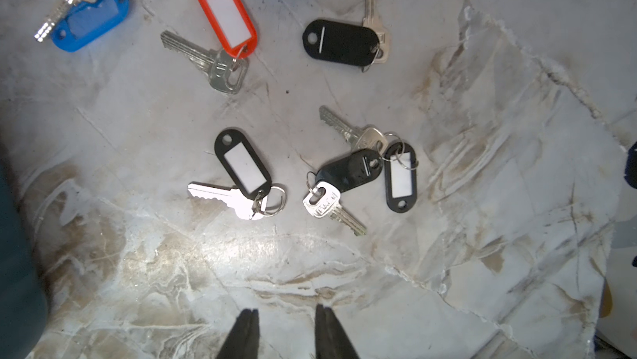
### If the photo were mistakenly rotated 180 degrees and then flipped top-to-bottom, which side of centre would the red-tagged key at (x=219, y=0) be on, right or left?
right

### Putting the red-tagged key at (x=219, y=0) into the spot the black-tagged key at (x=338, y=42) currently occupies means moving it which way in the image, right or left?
right

